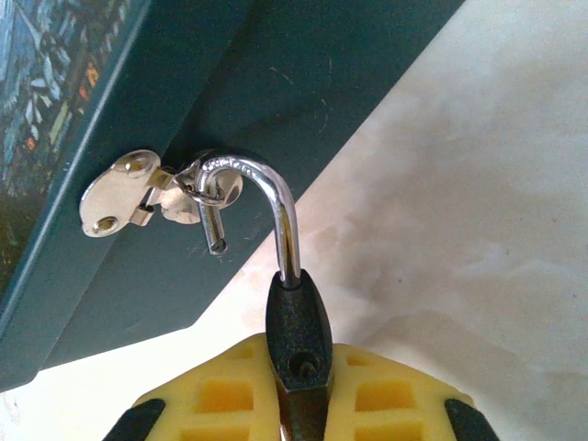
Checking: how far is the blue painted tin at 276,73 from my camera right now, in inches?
approximately 3.1 in
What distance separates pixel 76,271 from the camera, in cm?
approximately 8.2 cm
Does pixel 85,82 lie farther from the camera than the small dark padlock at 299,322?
no
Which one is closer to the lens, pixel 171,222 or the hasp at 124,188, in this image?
the hasp at 124,188
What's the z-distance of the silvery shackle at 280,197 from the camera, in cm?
approximately 8.0 cm
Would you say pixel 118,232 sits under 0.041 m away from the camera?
no
